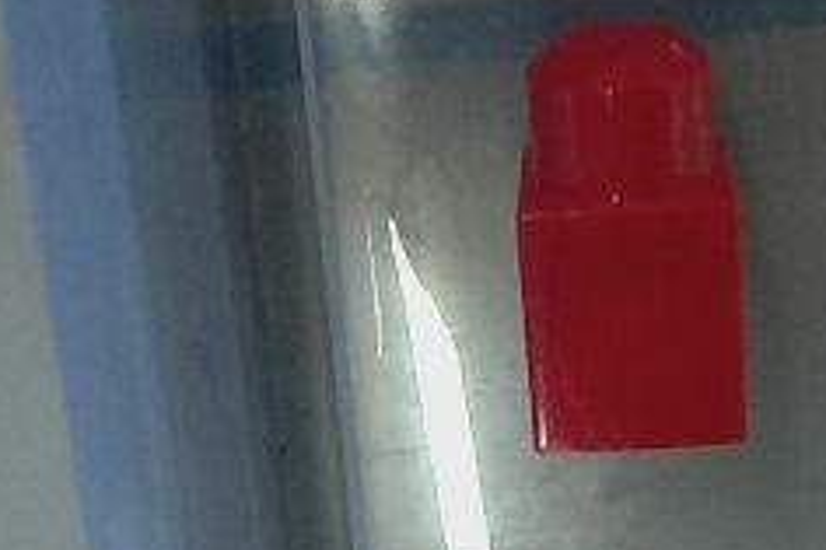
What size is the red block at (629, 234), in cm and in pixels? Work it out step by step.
Actual size ≈ 6.0 cm
Endpoints: (621, 25), (638, 448)
Size in pixels = √((638 − 621)² + (448 − 25)²) = 423 px
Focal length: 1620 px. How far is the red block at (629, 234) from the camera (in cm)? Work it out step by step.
Distance from the camera = focal length × actual size / size in pixels = 1620 × 6.0 / 423 = 23.0 cm
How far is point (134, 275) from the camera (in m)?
0.224
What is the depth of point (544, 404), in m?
0.227
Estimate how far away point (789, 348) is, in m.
0.267
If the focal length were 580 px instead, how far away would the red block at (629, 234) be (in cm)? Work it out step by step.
Distance from the camera = focal length × actual size / size in pixels = 580 × 6.0 / 423 = 8.2 cm
